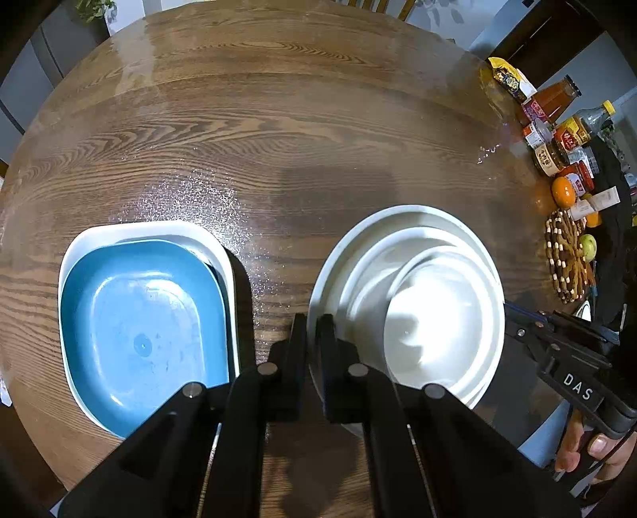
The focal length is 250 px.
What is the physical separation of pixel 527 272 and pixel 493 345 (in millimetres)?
195

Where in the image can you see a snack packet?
(510,80)

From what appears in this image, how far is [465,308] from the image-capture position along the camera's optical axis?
130mm

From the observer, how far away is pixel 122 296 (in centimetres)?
12.4

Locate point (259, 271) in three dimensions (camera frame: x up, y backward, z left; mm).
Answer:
(-7, -162, 41)

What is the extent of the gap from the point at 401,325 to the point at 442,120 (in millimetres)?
264

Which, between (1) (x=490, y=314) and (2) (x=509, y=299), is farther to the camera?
(2) (x=509, y=299)

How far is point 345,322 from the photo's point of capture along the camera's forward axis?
0.381 feet

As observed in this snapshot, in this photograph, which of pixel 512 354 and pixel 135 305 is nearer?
pixel 135 305

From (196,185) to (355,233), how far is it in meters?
0.129

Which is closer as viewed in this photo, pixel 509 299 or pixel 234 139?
pixel 234 139

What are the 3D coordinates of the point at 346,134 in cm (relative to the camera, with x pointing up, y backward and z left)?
(11.6, -20.2, -2.4)

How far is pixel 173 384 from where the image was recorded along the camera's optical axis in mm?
124

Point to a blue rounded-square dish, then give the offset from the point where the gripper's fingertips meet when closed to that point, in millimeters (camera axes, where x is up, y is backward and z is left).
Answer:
[143,335], offset (-14, 5, 116)

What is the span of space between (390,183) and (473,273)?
110 millimetres

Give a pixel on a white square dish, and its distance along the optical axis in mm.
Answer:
(120,231), 116 mm

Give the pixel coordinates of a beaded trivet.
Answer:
(565, 259)

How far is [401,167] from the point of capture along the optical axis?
208 mm

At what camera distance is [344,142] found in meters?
0.199

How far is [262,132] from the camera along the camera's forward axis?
18.4 centimetres

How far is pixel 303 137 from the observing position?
191mm
